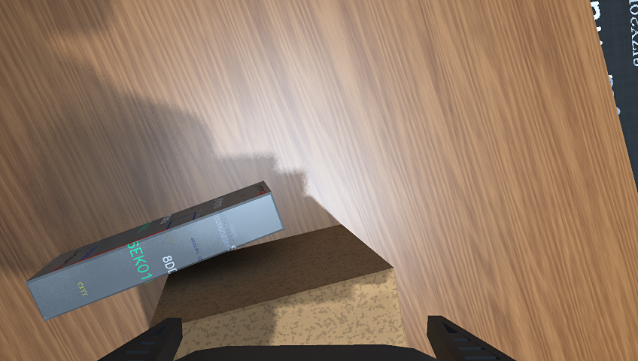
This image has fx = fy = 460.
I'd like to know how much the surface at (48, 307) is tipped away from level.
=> 0 deg
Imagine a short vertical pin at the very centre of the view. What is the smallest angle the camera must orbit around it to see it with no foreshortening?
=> 76 deg
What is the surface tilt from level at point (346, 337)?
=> 0 deg
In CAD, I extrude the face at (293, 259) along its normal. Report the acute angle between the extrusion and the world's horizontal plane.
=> 0 deg
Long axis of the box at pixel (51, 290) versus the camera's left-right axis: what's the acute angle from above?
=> 19 deg
